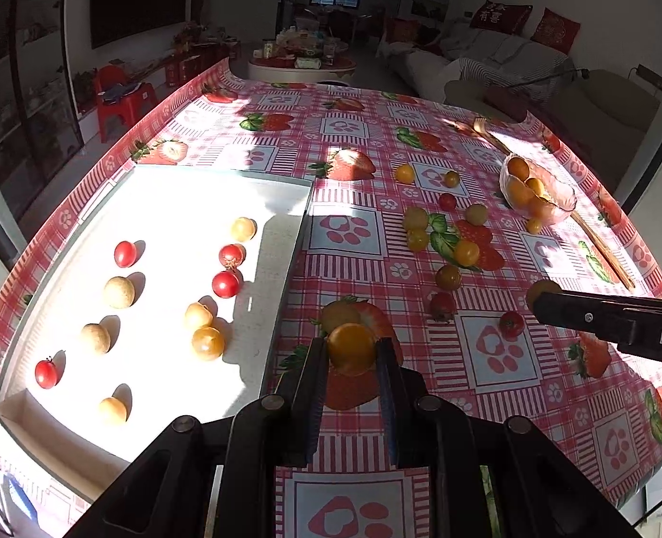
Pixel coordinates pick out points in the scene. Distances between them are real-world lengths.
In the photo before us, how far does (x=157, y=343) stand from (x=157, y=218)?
0.443 ft

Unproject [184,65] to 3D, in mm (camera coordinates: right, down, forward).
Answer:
(-1499, -2005, 2144)

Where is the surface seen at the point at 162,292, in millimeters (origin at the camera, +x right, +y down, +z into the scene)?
(-131, 18, 202)

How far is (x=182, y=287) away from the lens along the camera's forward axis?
0.680 feet

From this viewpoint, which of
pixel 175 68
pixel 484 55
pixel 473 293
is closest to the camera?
pixel 473 293

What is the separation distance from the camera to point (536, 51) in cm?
125.1

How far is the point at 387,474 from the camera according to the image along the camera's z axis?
142 millimetres

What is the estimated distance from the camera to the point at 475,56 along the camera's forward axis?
6.194 ft

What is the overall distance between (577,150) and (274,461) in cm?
124.1

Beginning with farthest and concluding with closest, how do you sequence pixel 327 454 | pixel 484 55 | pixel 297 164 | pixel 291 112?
1. pixel 484 55
2. pixel 291 112
3. pixel 297 164
4. pixel 327 454

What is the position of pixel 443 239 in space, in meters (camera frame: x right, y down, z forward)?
(0.113, -0.030, 0.280)

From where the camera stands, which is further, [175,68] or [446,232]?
[175,68]

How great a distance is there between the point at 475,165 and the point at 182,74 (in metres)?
3.075

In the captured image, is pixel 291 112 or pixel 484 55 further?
pixel 484 55

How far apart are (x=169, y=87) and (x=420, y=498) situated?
330.7 centimetres

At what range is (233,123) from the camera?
41.3 centimetres

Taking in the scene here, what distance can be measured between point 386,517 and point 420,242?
217mm

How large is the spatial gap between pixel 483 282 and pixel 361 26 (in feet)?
18.127

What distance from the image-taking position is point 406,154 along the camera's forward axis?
1.288 feet

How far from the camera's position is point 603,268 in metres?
0.287

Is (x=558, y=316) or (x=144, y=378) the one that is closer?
(x=558, y=316)

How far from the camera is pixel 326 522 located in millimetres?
121

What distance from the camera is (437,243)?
27.5cm
